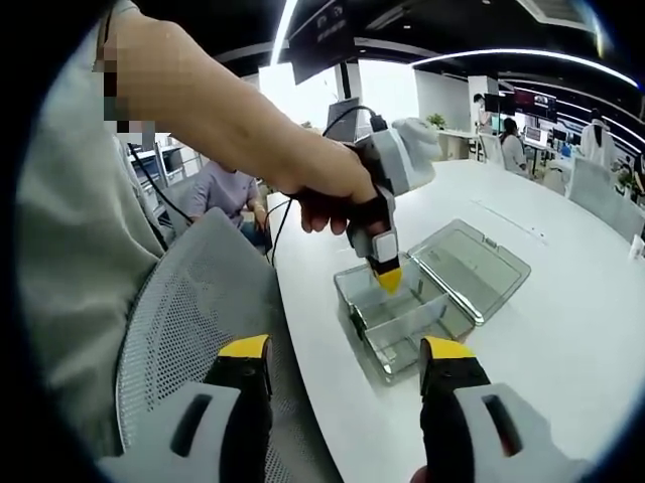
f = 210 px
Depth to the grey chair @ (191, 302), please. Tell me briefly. 18.7 cm or so.
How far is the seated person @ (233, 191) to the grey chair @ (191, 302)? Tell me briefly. ~100.2 cm
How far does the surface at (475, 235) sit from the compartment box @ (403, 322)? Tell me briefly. Estimated: 18.9 cm.
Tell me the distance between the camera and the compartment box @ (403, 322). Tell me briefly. Roughly 21.8 cm.
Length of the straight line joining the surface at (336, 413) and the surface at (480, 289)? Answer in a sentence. It's about 22.9 cm.
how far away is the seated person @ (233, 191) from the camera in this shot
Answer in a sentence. The depth is 102.9 cm.
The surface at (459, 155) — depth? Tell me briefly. About 326.4 cm.
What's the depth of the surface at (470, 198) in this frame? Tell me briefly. Around 57.1 cm.
